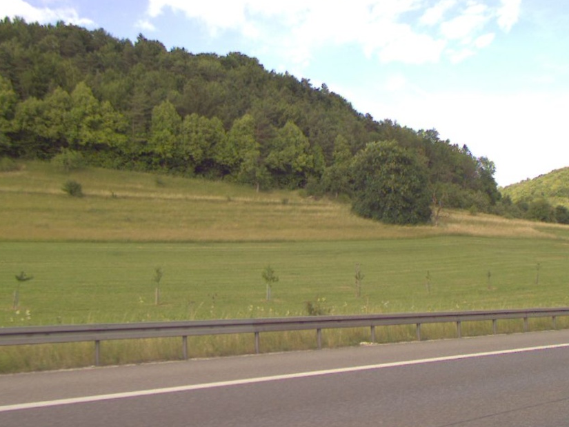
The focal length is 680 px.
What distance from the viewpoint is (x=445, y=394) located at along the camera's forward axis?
912 centimetres

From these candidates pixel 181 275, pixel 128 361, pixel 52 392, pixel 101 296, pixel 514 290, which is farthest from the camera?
pixel 514 290

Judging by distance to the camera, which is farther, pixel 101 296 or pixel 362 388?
pixel 101 296

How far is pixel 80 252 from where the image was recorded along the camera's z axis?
74844 mm

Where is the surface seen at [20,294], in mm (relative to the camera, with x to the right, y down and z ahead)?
(-17636, 5187, 44949)

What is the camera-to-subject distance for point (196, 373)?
10885 mm

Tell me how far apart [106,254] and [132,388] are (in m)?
67.6

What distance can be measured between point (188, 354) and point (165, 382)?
4289 mm

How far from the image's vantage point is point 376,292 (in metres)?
61.7

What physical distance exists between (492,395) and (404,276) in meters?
69.3

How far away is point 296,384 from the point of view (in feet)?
32.2

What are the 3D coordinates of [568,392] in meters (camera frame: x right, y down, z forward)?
(3.94, 2.39, 9.42)

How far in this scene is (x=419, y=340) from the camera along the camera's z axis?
57.8ft

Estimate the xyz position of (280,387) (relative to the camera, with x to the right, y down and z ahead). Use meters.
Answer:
(-0.05, 2.37, 9.52)

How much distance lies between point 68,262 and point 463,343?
55.8 meters

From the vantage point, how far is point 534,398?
886cm

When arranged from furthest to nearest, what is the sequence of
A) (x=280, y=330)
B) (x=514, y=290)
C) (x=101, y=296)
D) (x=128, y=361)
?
(x=514, y=290) > (x=101, y=296) > (x=280, y=330) > (x=128, y=361)

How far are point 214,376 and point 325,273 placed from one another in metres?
64.9

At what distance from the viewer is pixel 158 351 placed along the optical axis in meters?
14.6

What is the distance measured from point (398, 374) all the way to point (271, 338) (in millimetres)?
6081

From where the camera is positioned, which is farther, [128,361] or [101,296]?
[101,296]

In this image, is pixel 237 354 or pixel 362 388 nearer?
pixel 362 388

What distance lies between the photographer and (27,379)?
10.1 meters
